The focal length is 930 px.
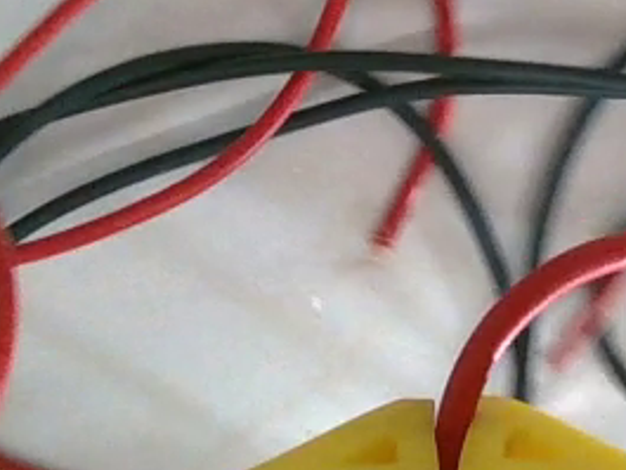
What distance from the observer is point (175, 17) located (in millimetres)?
153

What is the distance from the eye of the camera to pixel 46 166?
163mm

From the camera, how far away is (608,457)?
0.079 m

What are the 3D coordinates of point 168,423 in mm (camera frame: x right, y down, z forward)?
(-25, 33, 177)

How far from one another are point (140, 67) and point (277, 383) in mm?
61

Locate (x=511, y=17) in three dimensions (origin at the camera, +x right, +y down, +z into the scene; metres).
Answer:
(0.033, -0.036, 0.150)

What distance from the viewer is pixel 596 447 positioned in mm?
80

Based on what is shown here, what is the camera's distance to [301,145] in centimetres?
15.9

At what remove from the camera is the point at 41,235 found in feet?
0.546

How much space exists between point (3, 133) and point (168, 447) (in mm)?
64

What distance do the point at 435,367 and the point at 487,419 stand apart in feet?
0.275

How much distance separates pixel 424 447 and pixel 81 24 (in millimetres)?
100

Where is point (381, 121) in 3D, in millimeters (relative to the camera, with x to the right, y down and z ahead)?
(12, -19, 157)

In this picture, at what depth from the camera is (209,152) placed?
6.23 inches

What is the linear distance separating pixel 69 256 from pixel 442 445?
0.331 feet

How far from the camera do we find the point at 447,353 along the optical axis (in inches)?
6.71

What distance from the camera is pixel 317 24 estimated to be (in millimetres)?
152

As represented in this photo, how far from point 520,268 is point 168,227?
62 millimetres
